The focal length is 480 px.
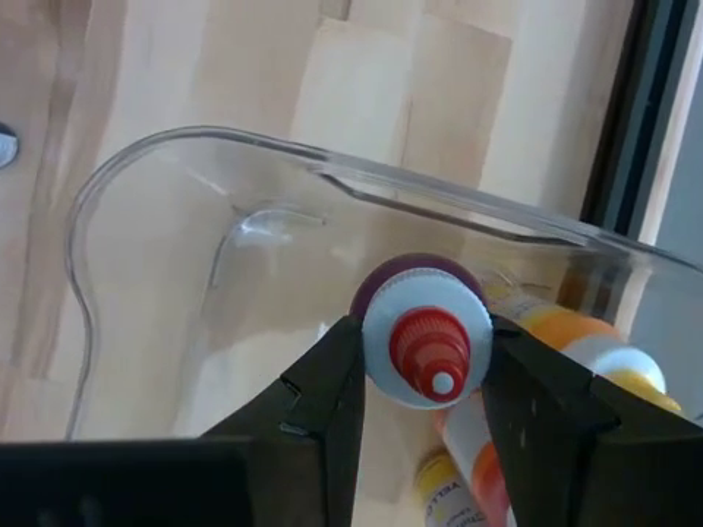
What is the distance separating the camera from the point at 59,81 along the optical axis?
199 mm

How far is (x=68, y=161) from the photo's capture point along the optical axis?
202mm

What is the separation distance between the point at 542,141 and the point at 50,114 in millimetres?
211

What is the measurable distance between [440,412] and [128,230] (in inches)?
6.09

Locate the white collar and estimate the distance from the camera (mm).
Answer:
(372,335), 95 mm

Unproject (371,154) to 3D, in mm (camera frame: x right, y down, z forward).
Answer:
(9, -48, 210)

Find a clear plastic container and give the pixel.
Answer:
(211, 220)

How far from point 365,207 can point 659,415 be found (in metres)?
0.16

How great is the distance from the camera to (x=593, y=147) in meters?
0.22

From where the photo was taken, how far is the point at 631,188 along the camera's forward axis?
0.20m

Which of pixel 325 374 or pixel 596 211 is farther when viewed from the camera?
pixel 596 211

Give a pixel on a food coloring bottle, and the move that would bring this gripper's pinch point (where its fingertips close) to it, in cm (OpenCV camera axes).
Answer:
(426, 330), offset (-0.4, -0.6, -2.1)

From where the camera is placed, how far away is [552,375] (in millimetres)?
75

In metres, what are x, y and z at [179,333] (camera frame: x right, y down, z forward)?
(-0.074, 0.030, 0.210)

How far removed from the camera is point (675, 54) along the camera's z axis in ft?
0.66

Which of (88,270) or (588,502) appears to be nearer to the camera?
(588,502)

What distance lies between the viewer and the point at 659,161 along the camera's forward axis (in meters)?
0.22

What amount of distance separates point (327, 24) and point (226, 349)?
147mm

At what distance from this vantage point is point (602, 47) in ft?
0.70
